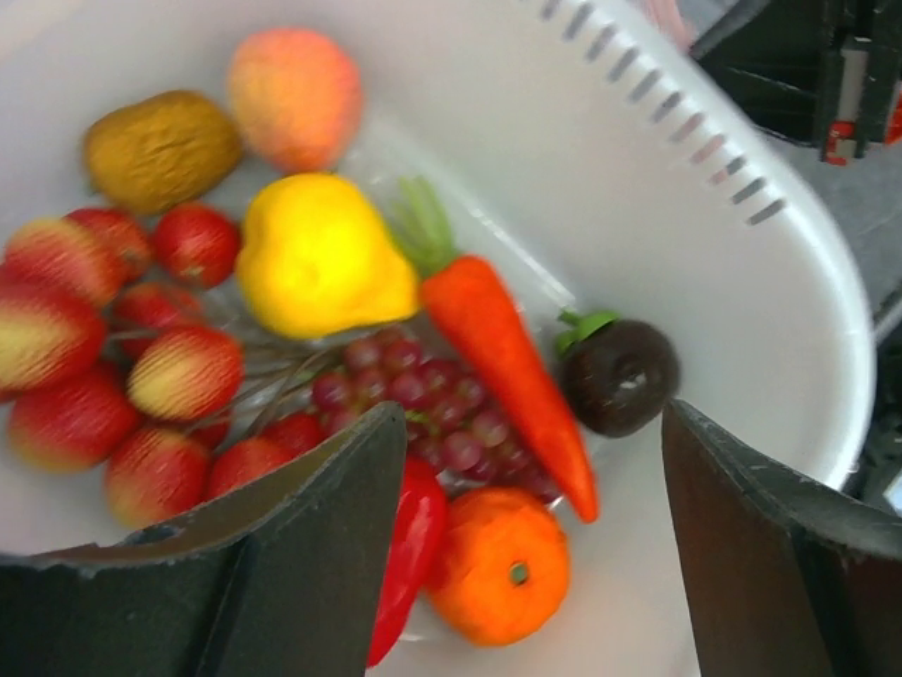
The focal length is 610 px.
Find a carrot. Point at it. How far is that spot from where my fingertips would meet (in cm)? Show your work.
Where the fingertips would meet: at (531, 416), depth ~ 14.9 cm
Carrot: at (510, 370), depth ~ 29.1 cm
Ahead = object depth - fingertip depth = 29.1 - 14.9 = 14.2 cm
Right of the fingertips ~ -1.2 cm
Down from the fingertips ~ -0.4 cm
Total distance = sqrt(ahead**2 + right**2 + down**2) = sqrt(14.2**2 + (-1.2)**2 + (-0.4)**2) = 14.3 cm
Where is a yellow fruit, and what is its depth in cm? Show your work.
Position in the image: (319, 257)
Edge pixels: (303, 174), (340, 332)
Apparent span = sqrt((340 - 303)**2 + (332 - 174)**2) = 162 px
Real span ~ 7.2 cm
Distance = focal length * real span / apparent span = 610 * 7.2 / 162 = 27.1 cm
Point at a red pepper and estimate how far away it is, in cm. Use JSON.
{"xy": [409, 542], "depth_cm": 24.6}
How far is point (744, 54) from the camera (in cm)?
24.5
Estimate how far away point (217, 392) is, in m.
0.239
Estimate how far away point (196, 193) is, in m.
0.281
